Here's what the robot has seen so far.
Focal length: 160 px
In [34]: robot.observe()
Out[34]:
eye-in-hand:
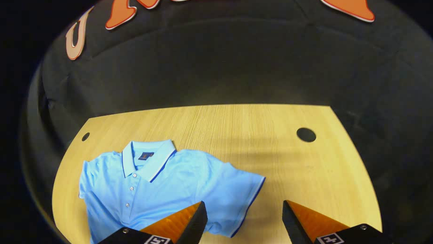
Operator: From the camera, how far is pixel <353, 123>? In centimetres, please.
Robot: The z-distance from the camera to pixel <353, 123> is 37.4 cm.
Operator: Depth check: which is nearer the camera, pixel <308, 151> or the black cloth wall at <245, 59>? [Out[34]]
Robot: Weighing pixel <308, 151> against the black cloth wall at <245, 59> for camera distance, the nearer is pixel <308, 151>.
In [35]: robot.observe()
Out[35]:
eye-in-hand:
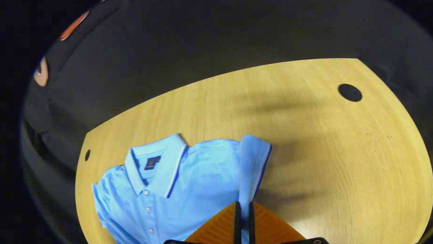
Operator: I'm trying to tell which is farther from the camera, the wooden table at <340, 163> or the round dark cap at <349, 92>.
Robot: Of the two, the wooden table at <340, 163> and the round dark cap at <349, 92>, the farther is the round dark cap.
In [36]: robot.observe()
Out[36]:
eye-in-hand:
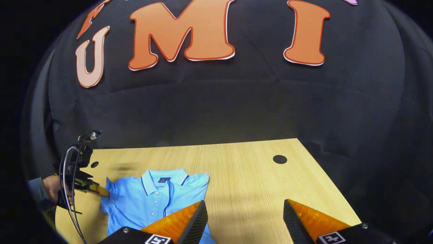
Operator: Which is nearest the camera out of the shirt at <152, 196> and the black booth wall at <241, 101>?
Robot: In the comparison between the shirt at <152, 196> and the black booth wall at <241, 101>, the closer to the camera is the shirt.
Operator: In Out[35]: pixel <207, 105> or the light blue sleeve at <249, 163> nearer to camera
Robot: Weighing pixel <207, 105> against the light blue sleeve at <249, 163> for camera distance, the nearer is the light blue sleeve at <249, 163>.
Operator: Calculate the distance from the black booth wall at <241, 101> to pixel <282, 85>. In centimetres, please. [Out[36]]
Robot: The segment joining the black booth wall at <241, 101> and pixel <282, 85> has a length of 15.8 cm.
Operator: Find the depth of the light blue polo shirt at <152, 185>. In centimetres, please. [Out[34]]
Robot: Seen from the camera, the light blue polo shirt at <152, 185> lies at a depth of 29.6 cm.
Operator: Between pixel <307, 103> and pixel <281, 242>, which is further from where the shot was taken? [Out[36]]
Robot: Given pixel <281, 242> and pixel <307, 103>, the farther one from the lens is pixel <307, 103>.
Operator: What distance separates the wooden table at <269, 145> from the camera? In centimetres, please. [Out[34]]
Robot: The depth of the wooden table at <269, 145> is 33.3 cm.
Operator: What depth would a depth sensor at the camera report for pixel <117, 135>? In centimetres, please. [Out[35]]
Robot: In camera coordinates, pixel <117, 135> has a depth of 38.8 cm.
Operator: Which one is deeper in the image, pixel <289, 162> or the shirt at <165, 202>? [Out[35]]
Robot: Measured from the camera, the farther of the shirt at <165, 202> and pixel <289, 162> is the shirt at <165, 202>.
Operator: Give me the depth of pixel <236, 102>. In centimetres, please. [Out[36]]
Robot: From the lens, pixel <236, 102> is about 52.2 cm away.
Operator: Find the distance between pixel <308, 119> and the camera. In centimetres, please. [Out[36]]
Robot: Pixel <308, 119> lies at roughly 54.6 cm from the camera.
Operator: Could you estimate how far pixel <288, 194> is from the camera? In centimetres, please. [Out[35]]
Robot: Pixel <288, 194> lies at roughly 15.7 cm from the camera.
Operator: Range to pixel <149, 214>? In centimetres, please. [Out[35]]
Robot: In camera coordinates, pixel <149, 214> has a depth of 21.3 cm.
